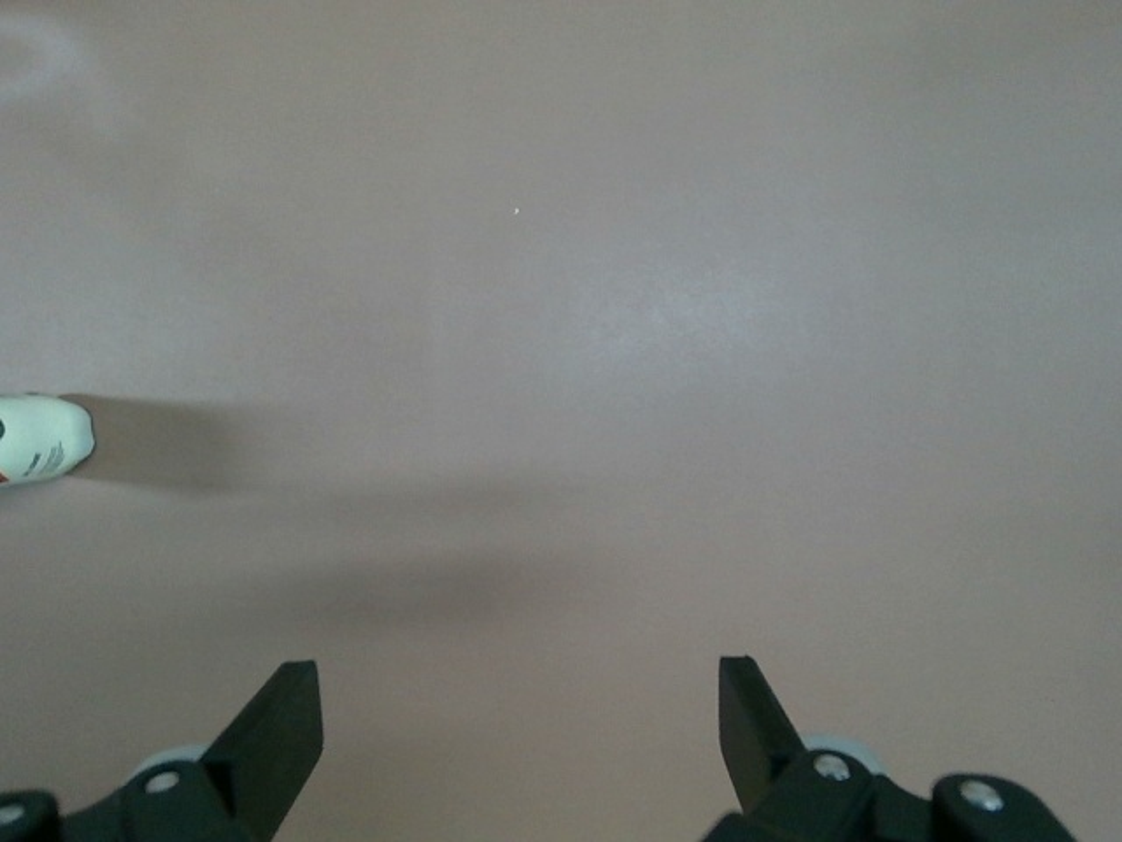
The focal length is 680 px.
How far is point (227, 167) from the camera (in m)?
0.59
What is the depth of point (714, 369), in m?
0.60
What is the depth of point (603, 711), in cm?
61.6
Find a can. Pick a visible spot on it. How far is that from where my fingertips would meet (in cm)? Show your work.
Where the fingertips would meet: pixel (520, 671), depth ≈ 16.4 cm
Can: pixel (35, 439), depth ≈ 53.3 cm
Ahead = object depth - fingertip depth = 53.3 - 16.4 = 36.9 cm
Right of the fingertips ≈ -40.9 cm
Down from the fingertips ≈ -4.7 cm
Straight-line distance = √(ahead² + right² + down²) = √(36.9² + (-40.9)² + (-4.7)²) = 55.3 cm
